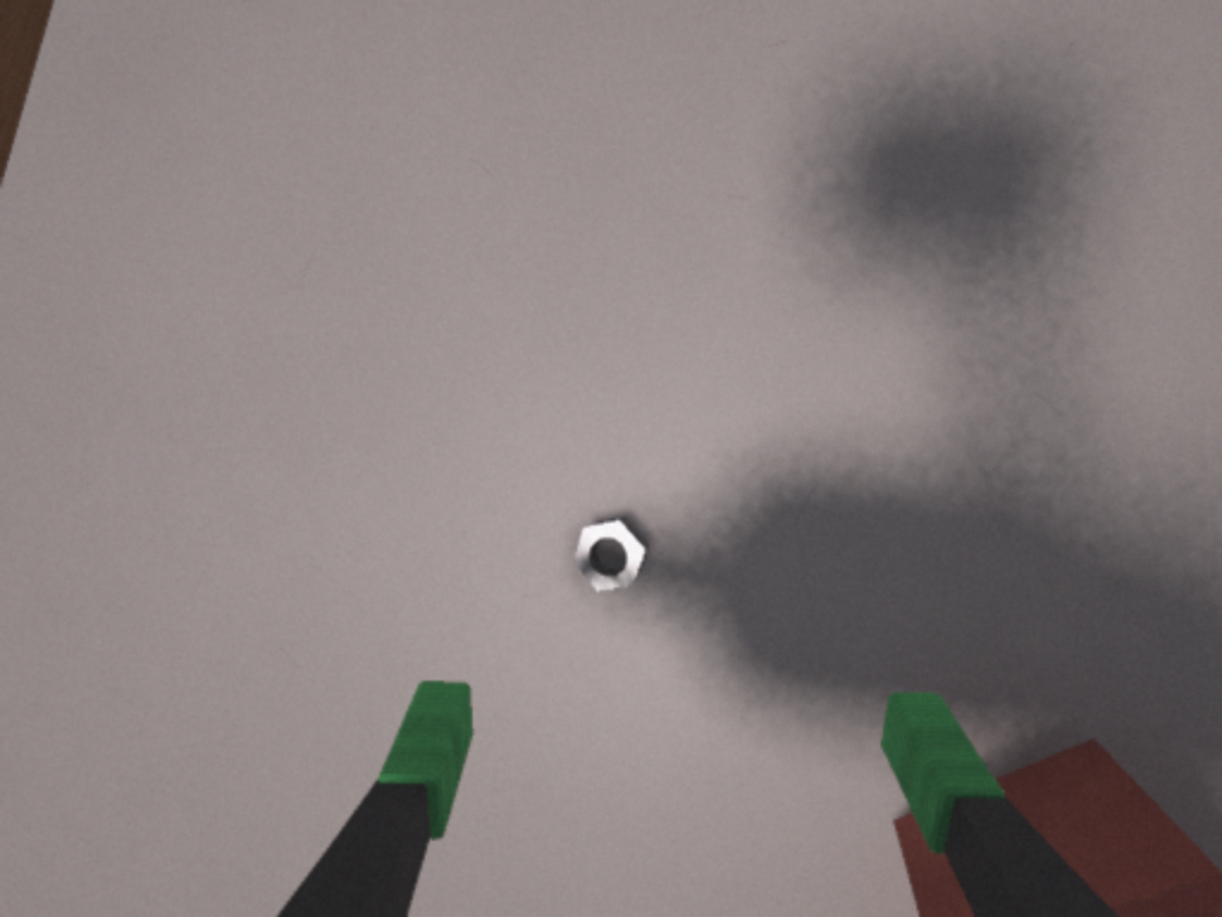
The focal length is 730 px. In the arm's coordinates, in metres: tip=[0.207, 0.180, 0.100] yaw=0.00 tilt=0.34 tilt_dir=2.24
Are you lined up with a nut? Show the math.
Nut: pixel (597, 567)
Spot straight below the gripper: (709, 617)
Error right in the picture ≈ -0.029 m
Error up in the picture ≈ 0.013 m
Picture right, in the arm's axes = (cos(yaw), sin(yaw)) = (cos(0.00), sin(0.00)) = (1.000, 0.000)
Picture up, in the arm's axes = (-sin(yaw), cos(yaw)) = (0.000, 1.000)
Move = error right × picture right + error up × picture up = -0.029 × (1.000, 0.000) + 0.013 × (0.000, 1.000) = (-0.029, 0.013) m
Target = tip + move = (0.207, 0.180) + (-0.029, 0.013) = (0.178, 0.193) m
Length of the move = √((-0.029)² + 0.013²) = 0.032 m
Lined up (within 0.02 m)? 0.032 ≥ 0.02, so no
